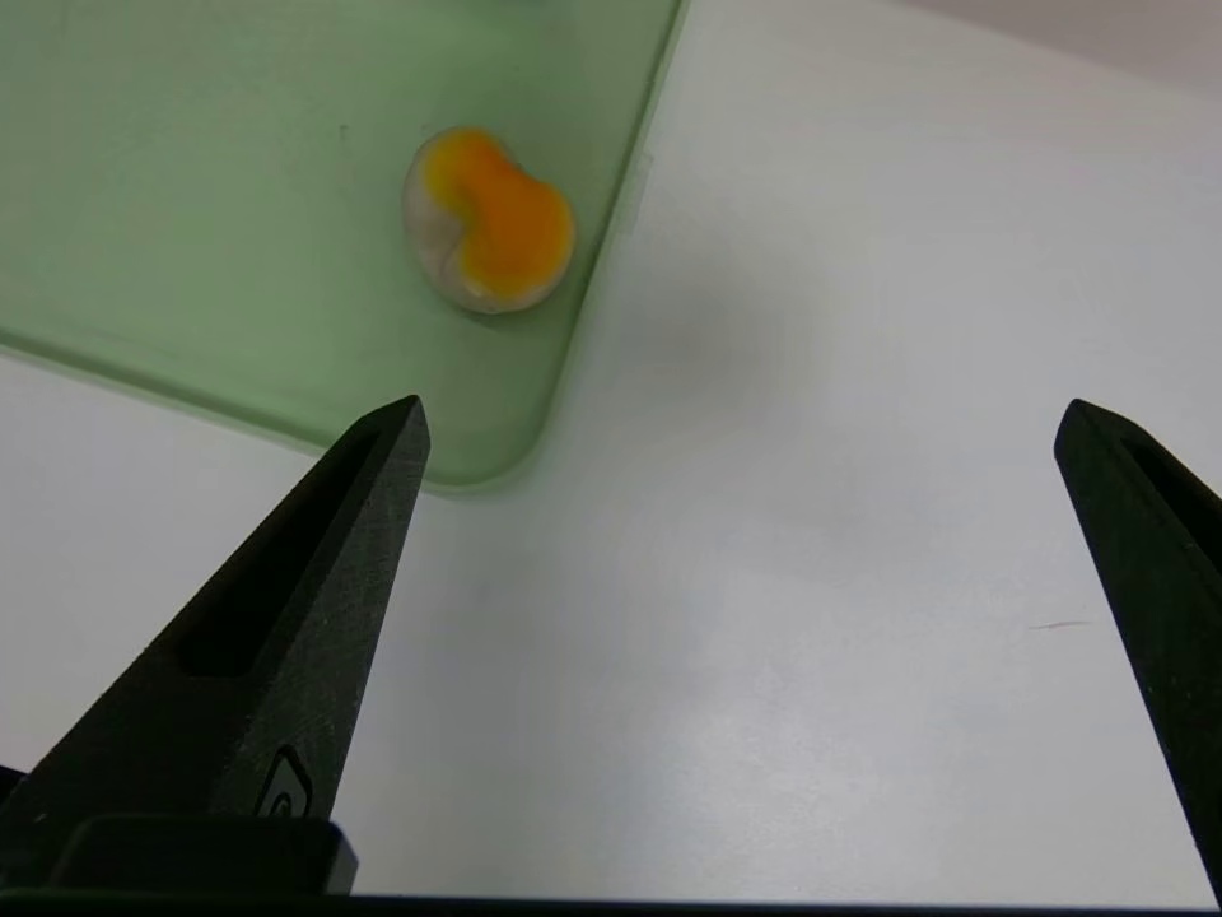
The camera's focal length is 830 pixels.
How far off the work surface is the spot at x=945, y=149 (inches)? It's 0.0 in up.
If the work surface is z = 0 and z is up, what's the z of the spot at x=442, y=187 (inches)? It's 1.7 in up.
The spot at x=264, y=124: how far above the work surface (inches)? It's 0.0 in up.
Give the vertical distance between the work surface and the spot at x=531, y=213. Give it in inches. It's 1.7 in up.
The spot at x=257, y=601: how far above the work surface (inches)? Its height is 8.5 in.
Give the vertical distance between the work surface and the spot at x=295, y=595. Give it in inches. Its height is 8.6 in.
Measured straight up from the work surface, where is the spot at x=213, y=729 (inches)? It's 9.1 in up.
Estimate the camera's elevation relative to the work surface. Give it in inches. It's 11.9 in up.
